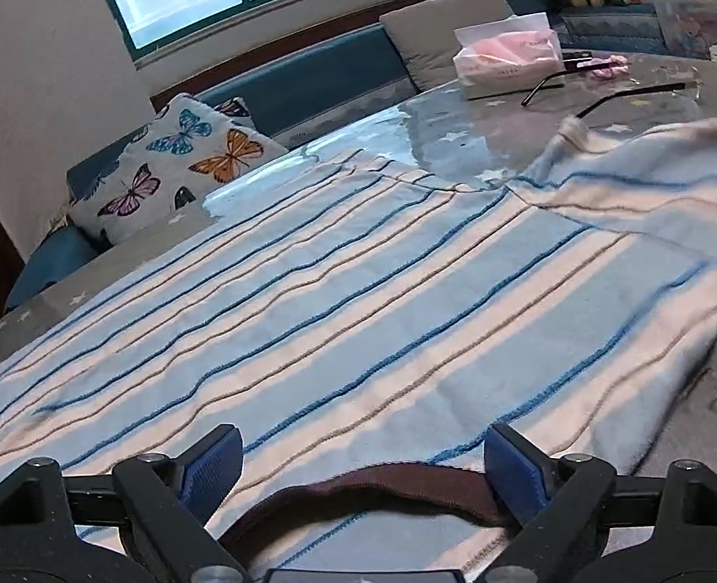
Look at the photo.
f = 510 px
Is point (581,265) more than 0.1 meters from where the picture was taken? yep
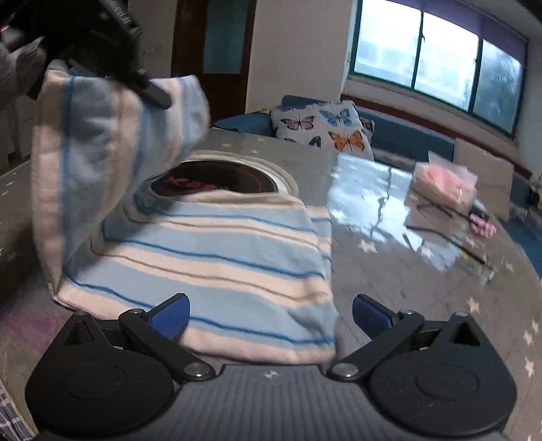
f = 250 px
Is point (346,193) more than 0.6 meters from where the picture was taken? nope
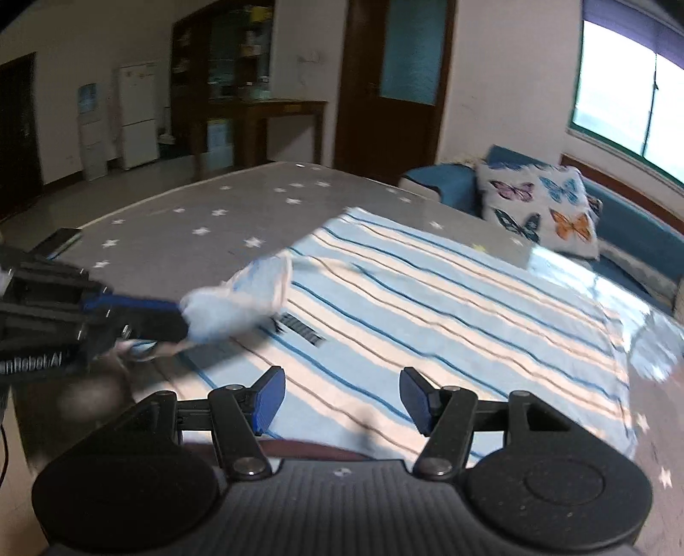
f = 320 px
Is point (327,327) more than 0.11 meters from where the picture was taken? yep
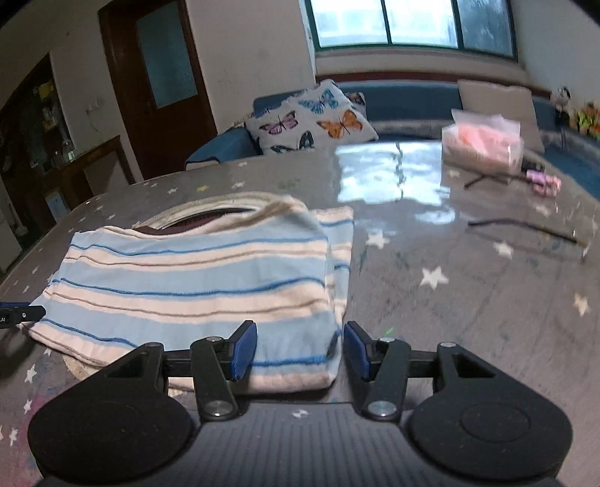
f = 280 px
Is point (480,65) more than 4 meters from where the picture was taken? nope
